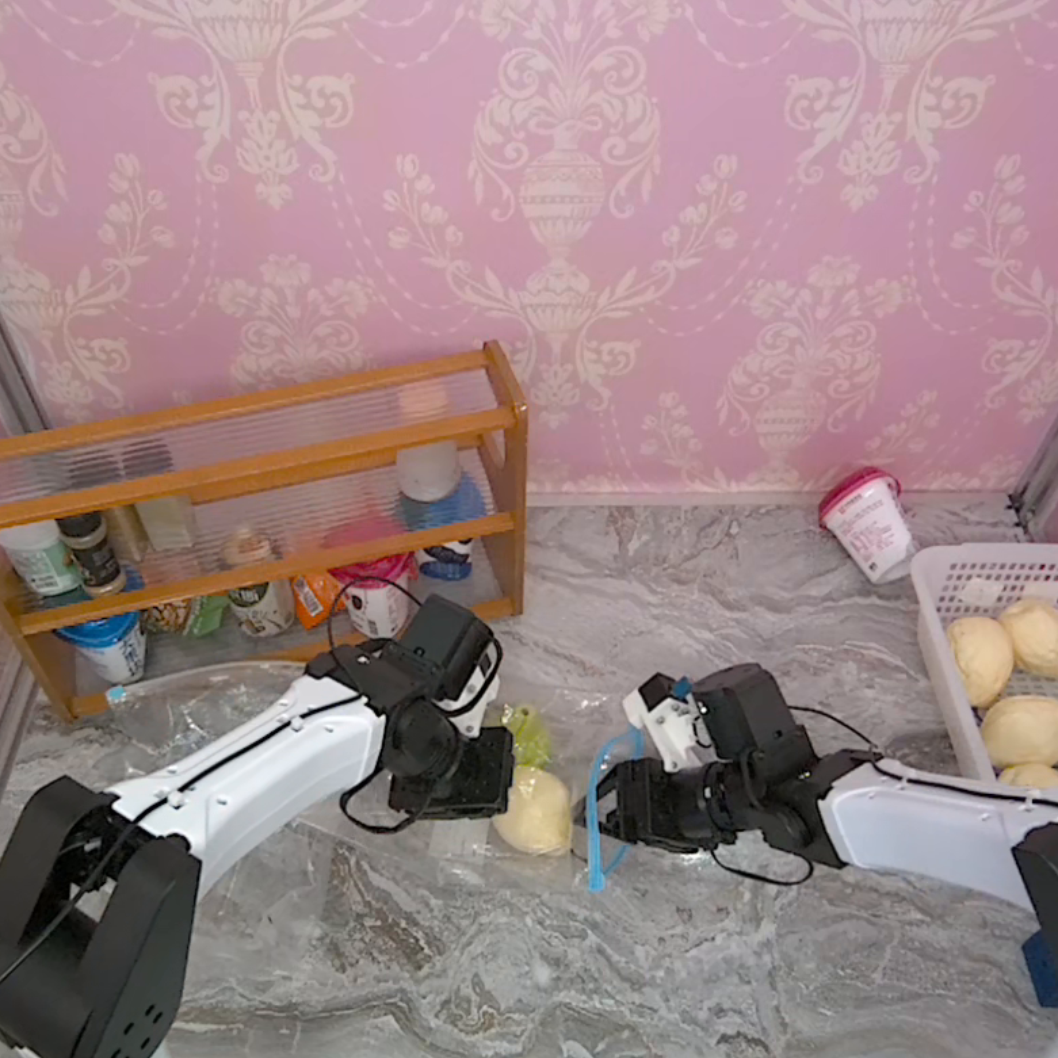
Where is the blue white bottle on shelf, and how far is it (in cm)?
(436, 491), 101.7 cm
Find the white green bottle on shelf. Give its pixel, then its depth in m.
(38, 552), 0.899 m
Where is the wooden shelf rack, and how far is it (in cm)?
(136, 546), 95.4 cm
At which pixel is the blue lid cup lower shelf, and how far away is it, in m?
(113, 650), 0.988 m
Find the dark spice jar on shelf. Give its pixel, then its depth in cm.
(90, 539), 89.1 cm
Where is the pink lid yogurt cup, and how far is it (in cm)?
(866, 511), 112.6 cm
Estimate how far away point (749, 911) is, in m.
0.91
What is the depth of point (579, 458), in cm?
121.3
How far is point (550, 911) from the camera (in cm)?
90.8
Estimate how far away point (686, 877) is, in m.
0.92
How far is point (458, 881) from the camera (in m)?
0.93
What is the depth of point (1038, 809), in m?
0.54
